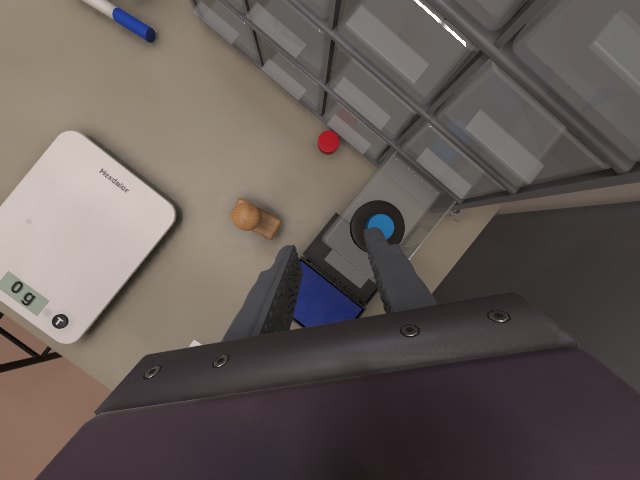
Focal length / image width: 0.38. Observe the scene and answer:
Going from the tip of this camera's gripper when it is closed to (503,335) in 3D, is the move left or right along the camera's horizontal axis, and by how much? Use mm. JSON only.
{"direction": "right", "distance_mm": 31}

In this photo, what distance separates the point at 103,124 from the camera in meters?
0.33

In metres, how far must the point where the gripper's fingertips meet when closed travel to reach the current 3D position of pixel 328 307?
0.17

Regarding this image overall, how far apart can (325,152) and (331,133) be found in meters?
0.03

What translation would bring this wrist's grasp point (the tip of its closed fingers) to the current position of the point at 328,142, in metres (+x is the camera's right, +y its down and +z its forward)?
(0.002, -0.134, 0.152)

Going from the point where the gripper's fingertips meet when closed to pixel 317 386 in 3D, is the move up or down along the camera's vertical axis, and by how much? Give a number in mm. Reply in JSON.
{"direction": "down", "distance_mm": 22}

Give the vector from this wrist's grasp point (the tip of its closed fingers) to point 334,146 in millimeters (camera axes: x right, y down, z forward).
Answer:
(10, -129, 152)

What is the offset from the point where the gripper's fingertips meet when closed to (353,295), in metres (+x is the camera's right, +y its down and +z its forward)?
(0.035, 0.064, 0.156)

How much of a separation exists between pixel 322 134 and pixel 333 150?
0.97 inches

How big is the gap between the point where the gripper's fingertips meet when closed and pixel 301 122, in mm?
233

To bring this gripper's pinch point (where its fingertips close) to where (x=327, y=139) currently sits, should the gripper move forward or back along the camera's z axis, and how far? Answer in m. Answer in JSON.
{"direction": "forward", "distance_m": 0.152}

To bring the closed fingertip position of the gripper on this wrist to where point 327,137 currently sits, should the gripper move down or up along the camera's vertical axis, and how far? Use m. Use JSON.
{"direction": "up", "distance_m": 0.141}

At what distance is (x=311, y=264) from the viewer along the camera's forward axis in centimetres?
33.7

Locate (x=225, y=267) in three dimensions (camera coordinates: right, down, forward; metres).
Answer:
(-0.125, 0.036, 0.347)

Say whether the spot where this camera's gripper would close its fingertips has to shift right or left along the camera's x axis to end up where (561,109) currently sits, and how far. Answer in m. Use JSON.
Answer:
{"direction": "right", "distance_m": 0.113}

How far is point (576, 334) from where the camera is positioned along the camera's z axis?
0.32m

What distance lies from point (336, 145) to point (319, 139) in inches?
0.91

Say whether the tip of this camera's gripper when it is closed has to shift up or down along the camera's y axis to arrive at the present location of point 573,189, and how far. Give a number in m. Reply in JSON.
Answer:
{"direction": "up", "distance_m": 0.041}

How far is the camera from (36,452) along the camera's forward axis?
106.8 centimetres

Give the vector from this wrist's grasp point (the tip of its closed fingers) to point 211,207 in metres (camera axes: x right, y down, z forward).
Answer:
(-0.151, -0.051, 0.158)
